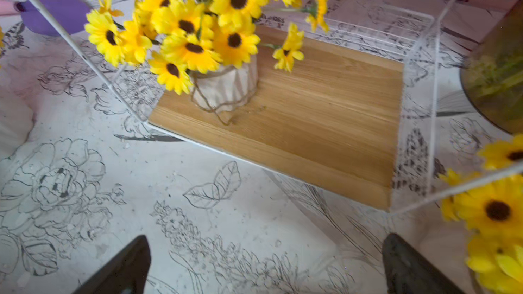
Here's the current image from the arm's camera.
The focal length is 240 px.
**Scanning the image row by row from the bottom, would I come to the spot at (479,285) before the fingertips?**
yes

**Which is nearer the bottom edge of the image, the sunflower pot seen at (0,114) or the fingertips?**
the fingertips

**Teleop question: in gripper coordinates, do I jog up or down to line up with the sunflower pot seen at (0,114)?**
down

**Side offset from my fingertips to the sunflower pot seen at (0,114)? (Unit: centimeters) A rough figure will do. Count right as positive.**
-30

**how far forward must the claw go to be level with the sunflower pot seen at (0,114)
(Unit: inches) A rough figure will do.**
7

